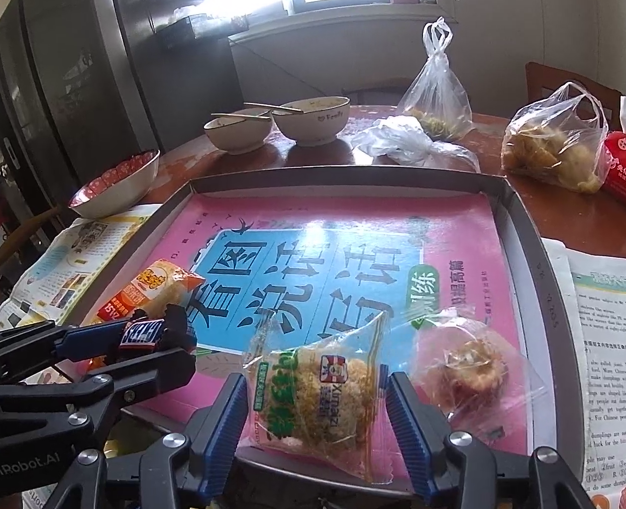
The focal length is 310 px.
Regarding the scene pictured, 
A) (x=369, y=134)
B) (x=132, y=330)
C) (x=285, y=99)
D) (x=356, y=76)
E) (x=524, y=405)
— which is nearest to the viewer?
(x=524, y=405)

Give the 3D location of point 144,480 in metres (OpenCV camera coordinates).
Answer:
(-0.041, 0.051, 0.050)

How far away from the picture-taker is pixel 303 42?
41.43 inches

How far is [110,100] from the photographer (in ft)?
2.251

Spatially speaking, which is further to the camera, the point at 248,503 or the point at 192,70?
the point at 192,70

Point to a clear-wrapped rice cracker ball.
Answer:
(318, 391)

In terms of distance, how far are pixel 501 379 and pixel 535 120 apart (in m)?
0.342

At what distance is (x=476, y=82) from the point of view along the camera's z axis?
3.096 ft

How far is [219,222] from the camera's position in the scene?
27.6 cm

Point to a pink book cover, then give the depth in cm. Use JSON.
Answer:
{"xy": [464, 230], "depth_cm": 20.6}

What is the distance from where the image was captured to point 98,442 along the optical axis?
6.5 cm

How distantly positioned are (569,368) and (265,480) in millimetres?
149

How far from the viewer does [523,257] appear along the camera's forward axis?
16.7cm

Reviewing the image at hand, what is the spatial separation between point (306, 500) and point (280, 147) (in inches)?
17.73

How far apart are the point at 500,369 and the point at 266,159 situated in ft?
1.312

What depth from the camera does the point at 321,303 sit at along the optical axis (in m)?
0.181

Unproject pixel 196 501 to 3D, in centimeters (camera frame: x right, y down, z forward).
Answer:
(-3.0, 5.9, 5.3)

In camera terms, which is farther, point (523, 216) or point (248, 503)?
point (523, 216)

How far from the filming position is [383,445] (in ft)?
0.313
